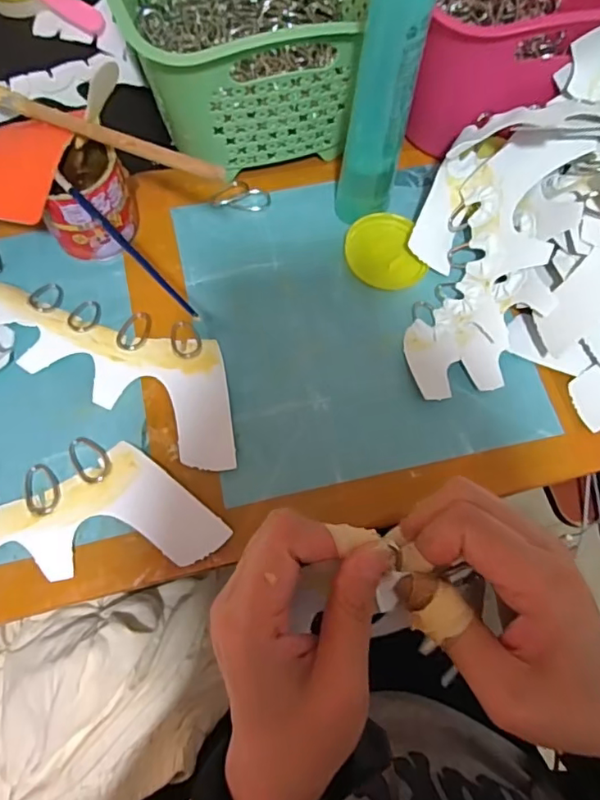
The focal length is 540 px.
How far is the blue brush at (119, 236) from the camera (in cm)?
33.4
